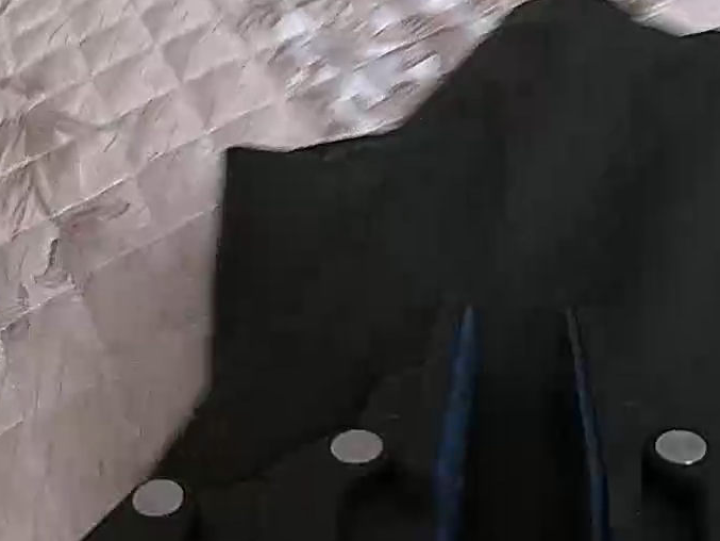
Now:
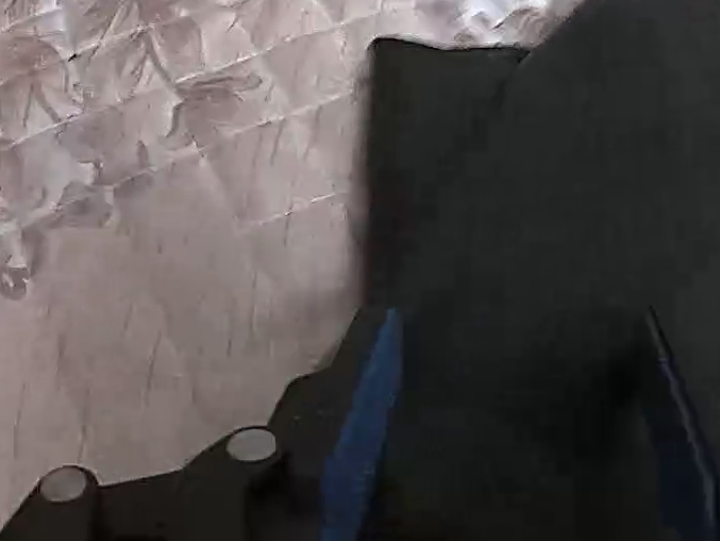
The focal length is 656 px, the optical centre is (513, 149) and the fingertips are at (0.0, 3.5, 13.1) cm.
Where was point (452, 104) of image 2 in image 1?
[309, 209]
